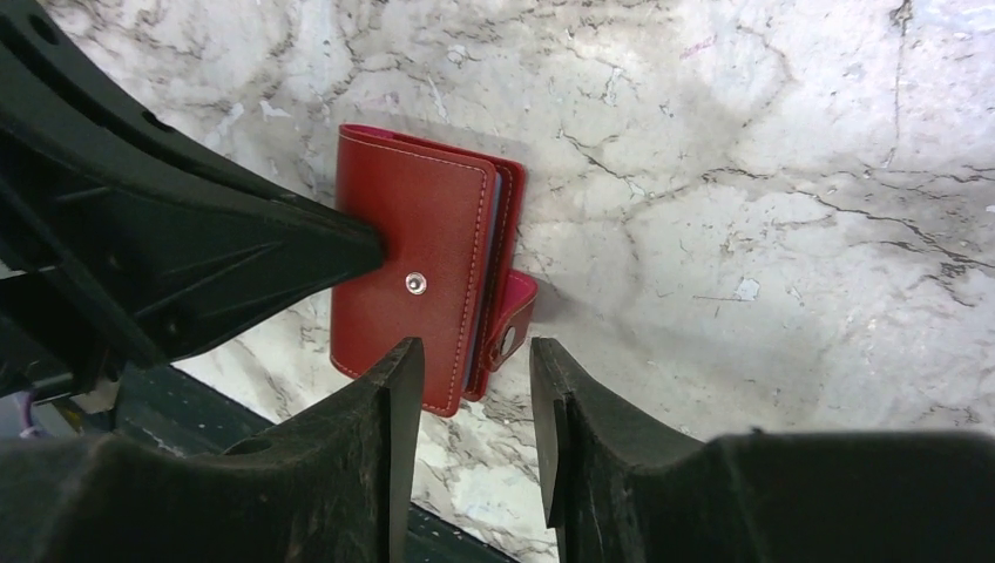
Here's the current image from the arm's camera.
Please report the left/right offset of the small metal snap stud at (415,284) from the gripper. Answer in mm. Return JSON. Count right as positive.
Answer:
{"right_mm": -26}
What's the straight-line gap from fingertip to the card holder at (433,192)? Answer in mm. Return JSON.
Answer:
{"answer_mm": 63}
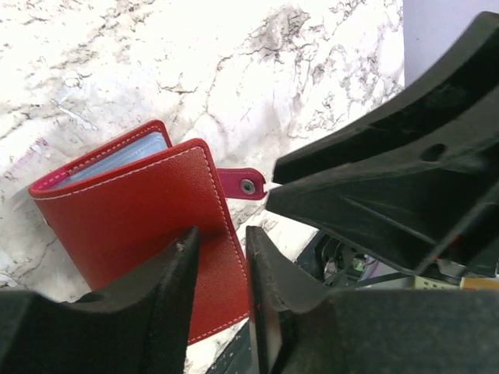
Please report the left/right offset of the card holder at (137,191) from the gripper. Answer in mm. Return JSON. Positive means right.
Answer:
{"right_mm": -33}
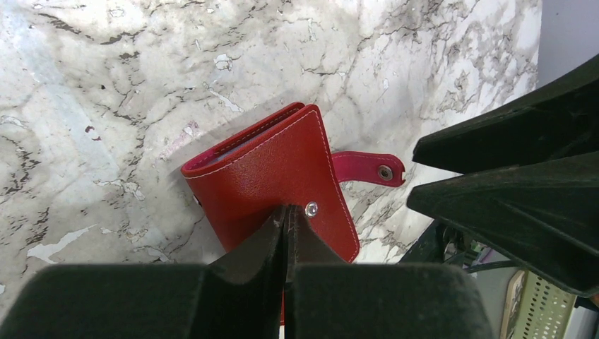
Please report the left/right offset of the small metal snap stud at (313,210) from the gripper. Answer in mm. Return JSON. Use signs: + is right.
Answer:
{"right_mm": 13}
